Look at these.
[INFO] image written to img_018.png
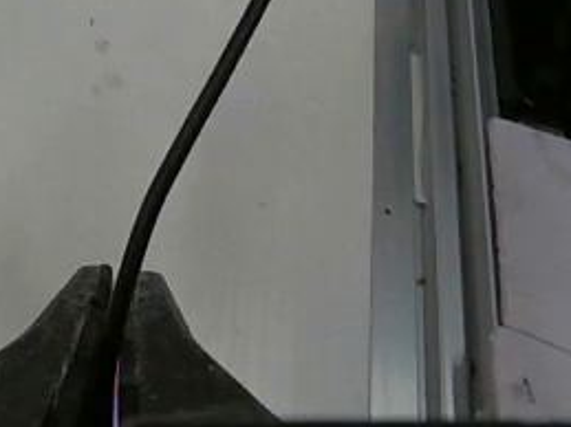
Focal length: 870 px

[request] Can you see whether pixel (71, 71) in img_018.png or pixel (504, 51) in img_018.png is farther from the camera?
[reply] pixel (504, 51) in img_018.png
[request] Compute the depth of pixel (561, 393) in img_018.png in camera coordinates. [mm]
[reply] 308 mm
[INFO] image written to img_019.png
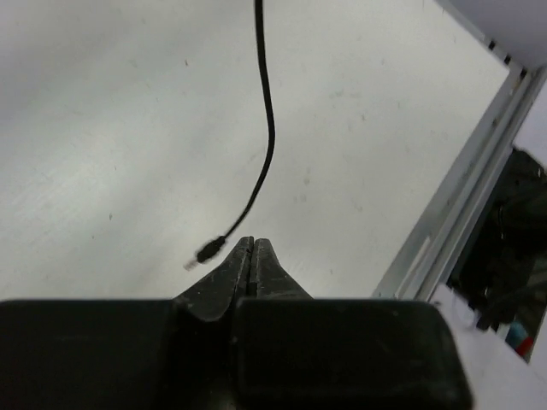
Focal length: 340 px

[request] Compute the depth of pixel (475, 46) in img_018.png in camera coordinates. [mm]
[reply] 374 mm
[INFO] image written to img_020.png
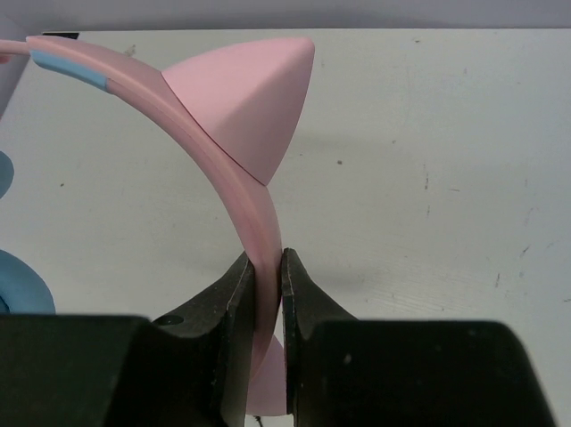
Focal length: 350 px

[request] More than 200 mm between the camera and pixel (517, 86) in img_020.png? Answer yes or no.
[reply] yes
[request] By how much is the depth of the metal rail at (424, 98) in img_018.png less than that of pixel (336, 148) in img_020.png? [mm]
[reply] 116 mm
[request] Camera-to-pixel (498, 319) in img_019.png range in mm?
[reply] 319 mm
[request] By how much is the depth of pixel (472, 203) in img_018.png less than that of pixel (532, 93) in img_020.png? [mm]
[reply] 80 mm
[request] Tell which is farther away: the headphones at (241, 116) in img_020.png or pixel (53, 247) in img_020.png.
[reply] pixel (53, 247) in img_020.png
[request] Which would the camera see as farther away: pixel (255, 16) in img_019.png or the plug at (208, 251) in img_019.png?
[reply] pixel (255, 16) in img_019.png
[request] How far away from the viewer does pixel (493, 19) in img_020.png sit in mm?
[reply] 457 mm
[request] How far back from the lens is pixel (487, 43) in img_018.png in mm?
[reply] 380 mm
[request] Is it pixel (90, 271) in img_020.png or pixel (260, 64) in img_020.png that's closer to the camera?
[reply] pixel (260, 64) in img_020.png
